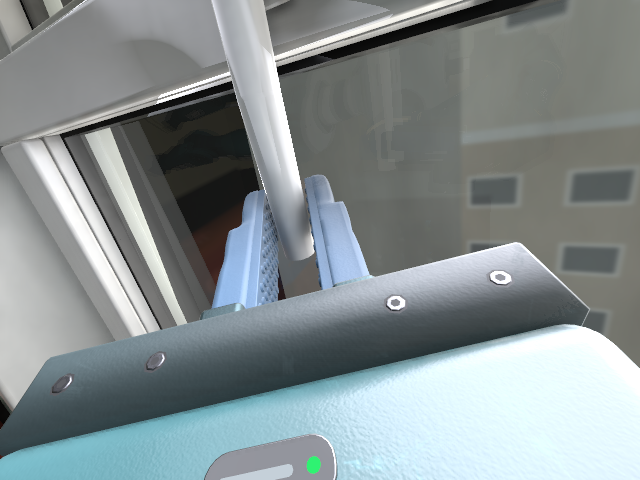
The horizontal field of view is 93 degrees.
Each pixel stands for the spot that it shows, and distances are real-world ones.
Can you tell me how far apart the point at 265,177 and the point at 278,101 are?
0.03m

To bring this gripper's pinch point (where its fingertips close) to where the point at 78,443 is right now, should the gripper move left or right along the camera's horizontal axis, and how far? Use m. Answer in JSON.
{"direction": "left", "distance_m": 0.027}

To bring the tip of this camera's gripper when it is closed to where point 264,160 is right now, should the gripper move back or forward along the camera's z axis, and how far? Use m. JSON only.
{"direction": "back", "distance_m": 0.030}

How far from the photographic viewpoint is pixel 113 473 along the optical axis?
47 mm

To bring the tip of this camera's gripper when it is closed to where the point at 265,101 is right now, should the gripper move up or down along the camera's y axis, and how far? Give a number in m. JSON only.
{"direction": "up", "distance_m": 0.031}

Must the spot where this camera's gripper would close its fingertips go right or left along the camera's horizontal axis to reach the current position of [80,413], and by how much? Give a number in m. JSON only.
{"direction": "left", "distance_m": 0.030}

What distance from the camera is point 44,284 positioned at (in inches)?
15.97

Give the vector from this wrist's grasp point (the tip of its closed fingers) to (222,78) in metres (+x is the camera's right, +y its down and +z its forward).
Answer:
(-0.048, -0.083, 0.043)

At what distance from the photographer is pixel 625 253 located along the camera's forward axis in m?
1.50

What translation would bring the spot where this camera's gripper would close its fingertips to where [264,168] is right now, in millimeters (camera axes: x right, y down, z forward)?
(-8, -9, -28)

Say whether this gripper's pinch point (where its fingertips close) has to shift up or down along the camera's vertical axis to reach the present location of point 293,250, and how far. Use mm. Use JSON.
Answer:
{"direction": "down", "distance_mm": 24}

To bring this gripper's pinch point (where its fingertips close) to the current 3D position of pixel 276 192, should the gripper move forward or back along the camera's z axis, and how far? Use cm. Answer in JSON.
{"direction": "back", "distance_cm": 2.4}

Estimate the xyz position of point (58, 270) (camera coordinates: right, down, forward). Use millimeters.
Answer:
(-359, 42, 419)

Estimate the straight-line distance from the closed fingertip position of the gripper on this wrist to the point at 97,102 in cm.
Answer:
18.9

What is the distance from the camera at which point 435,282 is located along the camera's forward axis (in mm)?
62

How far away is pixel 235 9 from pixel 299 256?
94 mm

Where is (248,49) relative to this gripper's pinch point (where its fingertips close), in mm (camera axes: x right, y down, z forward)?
(-10, -45, -47)

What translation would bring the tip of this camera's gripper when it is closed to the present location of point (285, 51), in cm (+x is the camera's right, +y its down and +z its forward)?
(-0.2, -7.4, 0.0)

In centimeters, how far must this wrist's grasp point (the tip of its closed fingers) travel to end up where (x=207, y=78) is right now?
9.6
